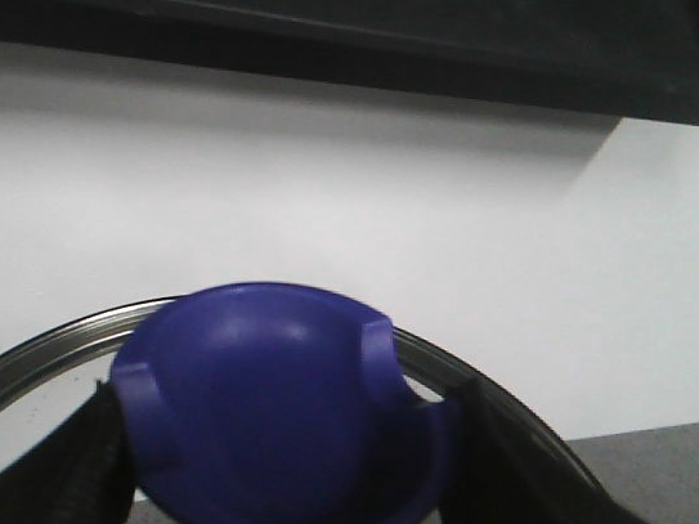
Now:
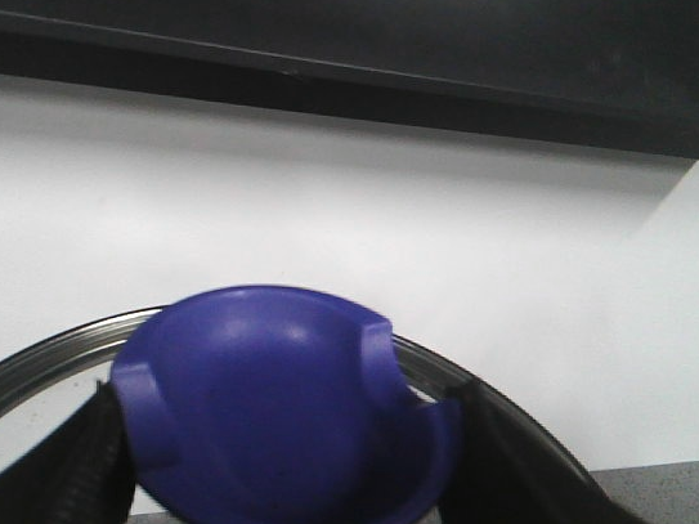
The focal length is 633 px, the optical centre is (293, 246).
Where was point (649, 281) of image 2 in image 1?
[579, 248]
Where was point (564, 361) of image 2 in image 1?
[496, 333]
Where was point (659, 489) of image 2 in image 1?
[599, 461]
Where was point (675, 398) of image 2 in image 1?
[612, 368]
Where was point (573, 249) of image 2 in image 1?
[498, 216]
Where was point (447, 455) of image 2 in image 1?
on the gripper
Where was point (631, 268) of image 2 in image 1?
[560, 235]
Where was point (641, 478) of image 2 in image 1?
[581, 450]
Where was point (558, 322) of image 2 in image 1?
[487, 293]
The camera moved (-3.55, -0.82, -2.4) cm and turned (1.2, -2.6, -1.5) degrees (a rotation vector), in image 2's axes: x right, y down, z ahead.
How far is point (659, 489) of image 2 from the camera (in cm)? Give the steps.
In image 1: (599, 461)
Lens distortion: small
Without the rotation = (599, 461) rotated by (-1.2, 2.6, 1.5) degrees = (632, 490)
Disparity in x = 632 - 659 = -27 px
Pixels from centre = 632 - 293 = 339 px
Depth = (focal length * move right - pixels from centre * move ahead) / disparity = (633 * (-3.55) - 339 * (-2.4)) / (-27) = (-2247.15 - (-813.6)) / (-27) = -1433.55 / (-27) = 53.1 cm
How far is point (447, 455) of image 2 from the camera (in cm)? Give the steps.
In image 1: it moves with the camera, so can't triangulate
Depth by eye: about 10.5 cm
